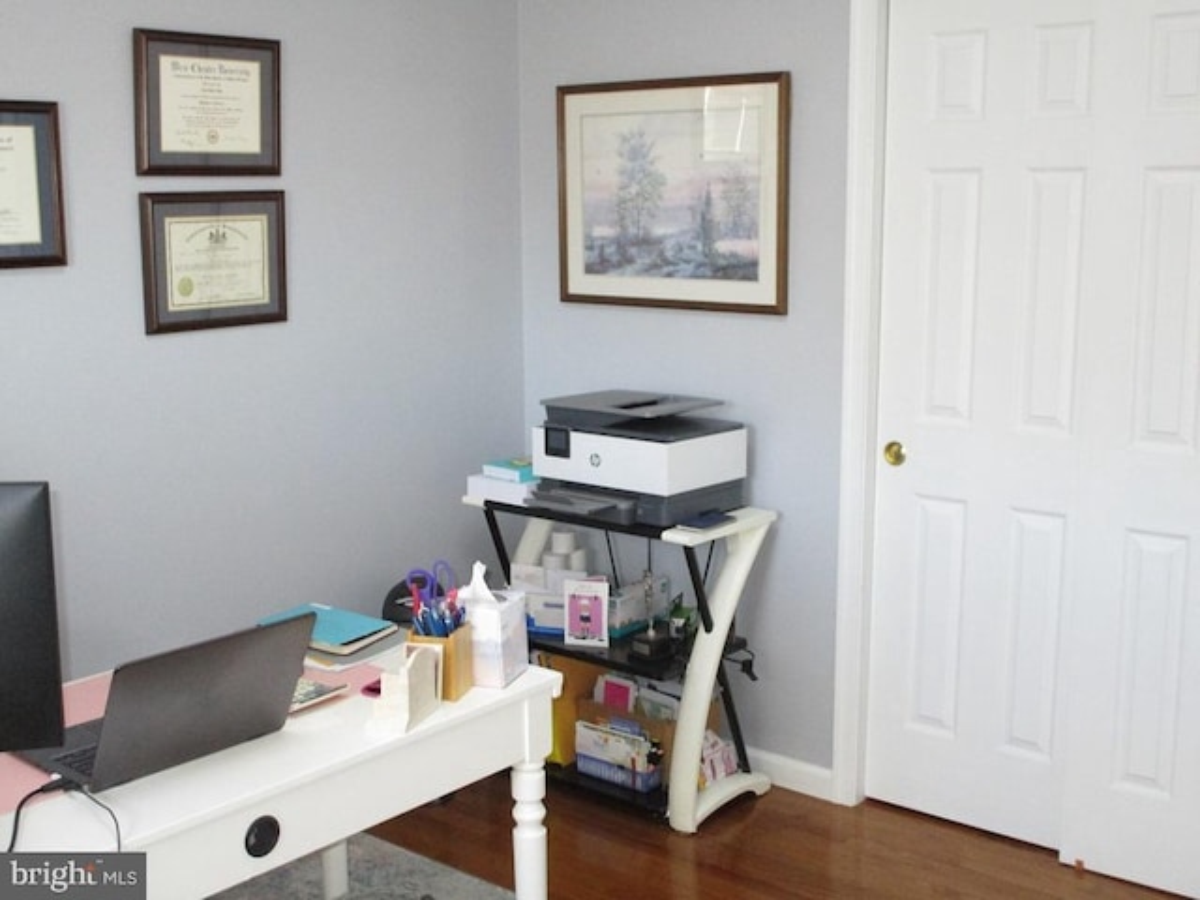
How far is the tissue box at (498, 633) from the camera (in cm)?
256.2
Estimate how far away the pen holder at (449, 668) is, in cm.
250.2
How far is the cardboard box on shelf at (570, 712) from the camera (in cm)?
402.3
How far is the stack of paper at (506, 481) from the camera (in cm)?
388.9
